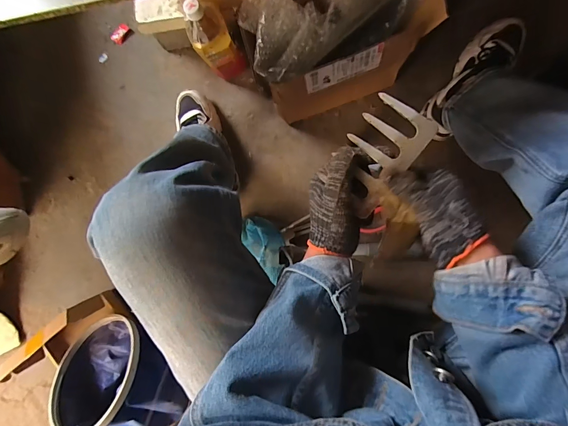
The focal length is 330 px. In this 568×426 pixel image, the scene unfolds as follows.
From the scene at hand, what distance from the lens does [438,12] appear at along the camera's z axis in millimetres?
496

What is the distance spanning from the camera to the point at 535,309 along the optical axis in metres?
0.288

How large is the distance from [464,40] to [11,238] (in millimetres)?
907

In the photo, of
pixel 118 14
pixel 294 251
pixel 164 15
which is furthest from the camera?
pixel 118 14

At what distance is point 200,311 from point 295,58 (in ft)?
1.265

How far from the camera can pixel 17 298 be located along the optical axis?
0.833 meters

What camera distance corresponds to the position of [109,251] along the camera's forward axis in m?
0.307

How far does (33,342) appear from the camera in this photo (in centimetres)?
65.1

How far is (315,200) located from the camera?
0.364 m

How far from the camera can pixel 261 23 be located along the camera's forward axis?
482mm

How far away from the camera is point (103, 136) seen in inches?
32.64

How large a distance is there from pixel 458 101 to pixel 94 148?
826mm

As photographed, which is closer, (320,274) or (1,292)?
(320,274)

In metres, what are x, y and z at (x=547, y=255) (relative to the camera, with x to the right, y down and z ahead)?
(0.307, 0.050, 0.387)

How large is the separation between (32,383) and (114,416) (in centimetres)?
37.3

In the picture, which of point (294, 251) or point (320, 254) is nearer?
point (320, 254)

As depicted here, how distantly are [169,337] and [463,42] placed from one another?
773 mm

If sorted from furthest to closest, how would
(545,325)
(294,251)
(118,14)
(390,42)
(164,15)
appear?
(118,14) > (164,15) > (390,42) > (294,251) > (545,325)

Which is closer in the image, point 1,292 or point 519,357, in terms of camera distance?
point 519,357

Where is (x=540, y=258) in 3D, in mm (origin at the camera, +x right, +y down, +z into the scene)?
(303, 54, 393)

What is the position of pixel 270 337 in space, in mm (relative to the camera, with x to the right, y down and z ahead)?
(-13, 123, 329)

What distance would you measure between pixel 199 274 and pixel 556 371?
330 mm

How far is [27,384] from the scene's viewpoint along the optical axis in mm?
822
